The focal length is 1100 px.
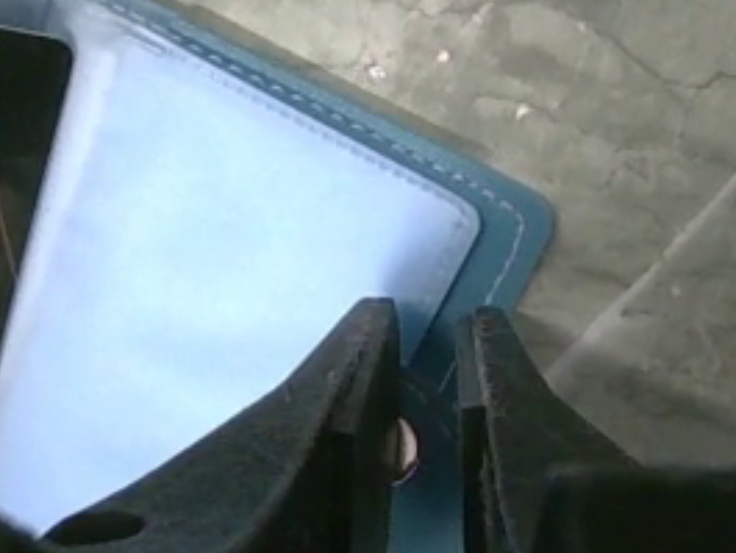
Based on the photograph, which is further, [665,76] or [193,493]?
[665,76]

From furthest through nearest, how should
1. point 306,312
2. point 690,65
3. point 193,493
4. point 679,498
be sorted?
point 306,312 → point 690,65 → point 193,493 → point 679,498

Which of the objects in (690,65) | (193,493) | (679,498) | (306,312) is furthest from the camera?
(306,312)

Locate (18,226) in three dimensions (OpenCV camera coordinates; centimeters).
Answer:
(-5.0, -0.8, 16.3)

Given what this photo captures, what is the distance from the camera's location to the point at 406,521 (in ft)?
0.563

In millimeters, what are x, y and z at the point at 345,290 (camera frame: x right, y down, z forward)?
(-3, 2, 156)

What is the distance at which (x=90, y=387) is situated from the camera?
0.172 metres

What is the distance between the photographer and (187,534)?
7.6 centimetres

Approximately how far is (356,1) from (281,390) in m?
0.057

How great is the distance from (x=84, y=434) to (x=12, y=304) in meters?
0.023

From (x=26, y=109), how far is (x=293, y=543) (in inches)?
3.91

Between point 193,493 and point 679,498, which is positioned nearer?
point 679,498

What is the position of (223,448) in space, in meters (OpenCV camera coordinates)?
(-0.012, 0.015, 0.097)

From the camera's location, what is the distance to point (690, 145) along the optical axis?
5.61 inches

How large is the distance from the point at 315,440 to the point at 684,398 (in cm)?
7.8

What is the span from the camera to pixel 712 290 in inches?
5.89

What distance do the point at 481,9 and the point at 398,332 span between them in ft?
0.153

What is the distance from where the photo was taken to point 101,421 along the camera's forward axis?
17.4cm

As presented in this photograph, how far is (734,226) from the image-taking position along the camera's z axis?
0.477ft

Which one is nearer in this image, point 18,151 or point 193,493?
point 193,493

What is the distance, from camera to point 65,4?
0.150m

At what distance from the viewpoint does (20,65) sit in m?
0.152

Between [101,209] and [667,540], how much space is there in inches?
5.42
